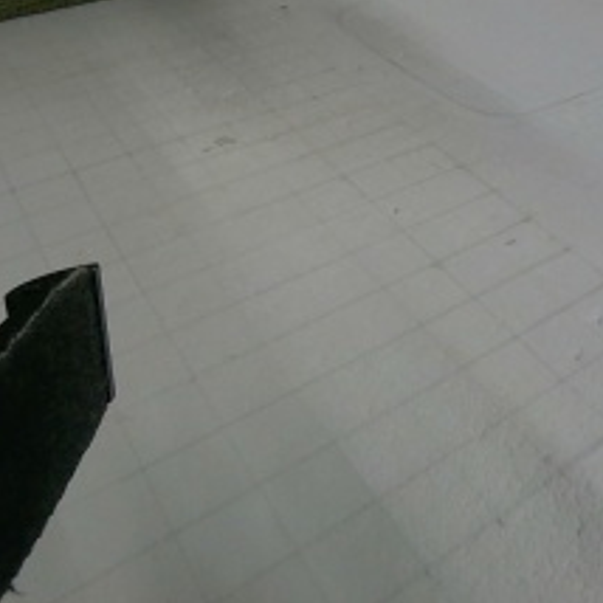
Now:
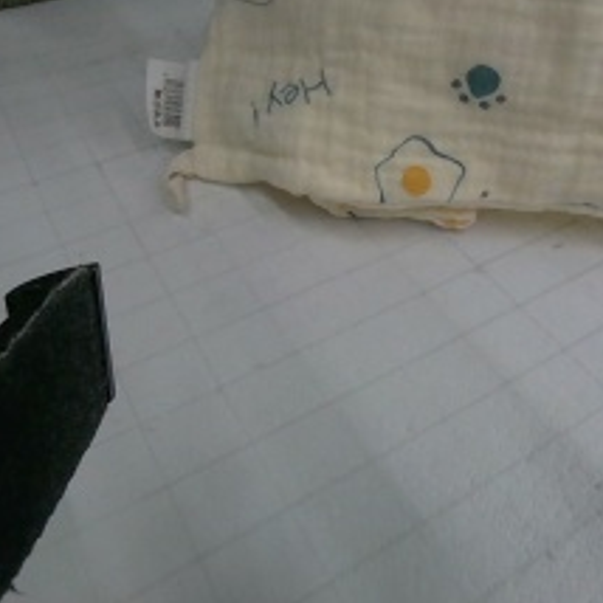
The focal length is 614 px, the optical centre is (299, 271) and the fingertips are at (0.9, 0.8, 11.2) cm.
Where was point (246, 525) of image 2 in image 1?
[217, 502]
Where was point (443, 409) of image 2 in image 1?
[403, 393]
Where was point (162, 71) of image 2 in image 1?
[134, 85]
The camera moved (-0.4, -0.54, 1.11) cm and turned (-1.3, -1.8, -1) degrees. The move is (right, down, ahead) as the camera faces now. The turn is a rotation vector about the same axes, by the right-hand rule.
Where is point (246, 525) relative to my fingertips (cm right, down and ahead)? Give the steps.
In image 1: (217, 502)
Lens distortion: small
Corrected for the turn = (217, 502) rotated by (1.3, 1.8, 1) degrees = (233, 484)
Parallax in y = 484 - 525 = -41 px
Pixels from centre = 484 - 271 = 213 px
Depth = (focal length * move down - pixels from centre * move ahead) / parallax = (614 * (-0.54) - 213 * 1.11) / (-41) = (-331.56 - 236.43) / (-41) = -567.99 / (-41) = 13.9 cm
Right of the camera = (x - centre x) * depth / focal length = (246 - 299) * 13.9 / 614 = -1.2 cm
Down from the camera = (y - centre y) * depth / focal length = (525 - 271) * 13.9 / 614 = 5.8 cm
From the fingertips = (right, down, depth) - fingertips = (-1.2, 5.8, 13.9) - (0.9, 0.8, 11.2) = (-2.1, 5.0, 2.7) cm
Is that point where the fingertips would close? no
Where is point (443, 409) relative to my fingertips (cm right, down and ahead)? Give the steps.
In image 1: (403, 393)
Lens distortion: small
Corrected for the turn = (403, 393) rotated by (1.3, 1.8, 1) degrees = (420, 381)
Parallax in y = 381 - 409 = -28 px
Pixels from centre = 381 - 271 = 110 px
Depth = (focal length * move down - pixels from centre * move ahead) / parallax = (614 * (-0.54) - 110 * 1.11) / (-28) = (-331.56 - 122.1) / (-28) = -453.66 / (-28) = 16.2 cm
Right of the camera = (x - centre x) * depth / focal length = (443 - 299) * 16.2 / 614 = 3.8 cm
Down from the camera = (y - centre y) * depth / focal length = (409 - 271) * 16.2 / 614 = 3.6 cm
From the fingertips = (right, down, depth) - fingertips = (3.8, 3.6, 16.2) - (0.9, 0.8, 11.2) = (2.9, 2.8, 5.0) cm
Is that point where the fingertips would close? no
